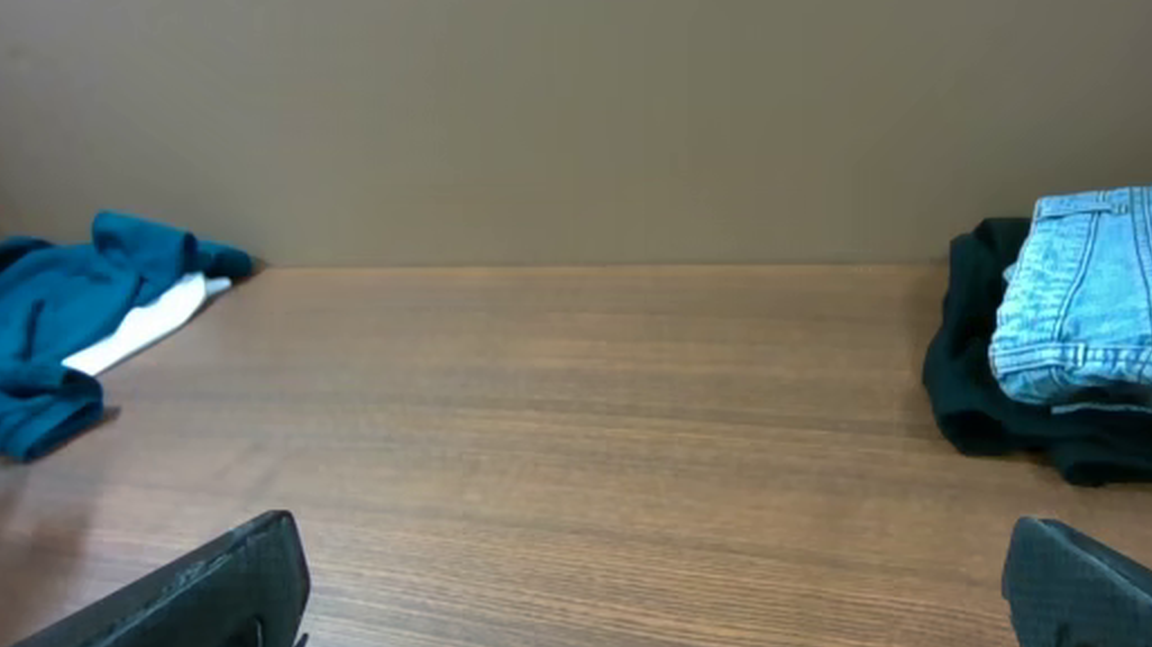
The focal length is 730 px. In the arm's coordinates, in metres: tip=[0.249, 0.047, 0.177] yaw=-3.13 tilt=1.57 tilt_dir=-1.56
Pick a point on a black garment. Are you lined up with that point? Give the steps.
Black garment: at (1110, 445)
Spot straight below the gripper: below the image
Offset right in the image ≈ 0.195 m
Offset up in the image ≈ 0.217 m
Image right, in the arm's axes = (cos(yaw), sin(yaw)) = (cos(-3.13), sin(-3.13)) = (-1.000, -0.012)
Image up, in the arm's axes = (-sin(yaw), cos(yaw)) = (0.012, -1.000)
Move = offset right * image right + offset up * image up = 0.195 * (-1.000, -0.012) + 0.217 * (0.012, -1.000) = (-0.192, -0.219) m
Target = tip + move = (0.249, 0.047) + (-0.192, -0.219) = (0.057, -0.172) m
Length of the move = sqrt((-0.192)^2 + (-0.219)^2) = 0.291 m
Lined up (within 0.02 m)? 0.291 >= 0.02, so no
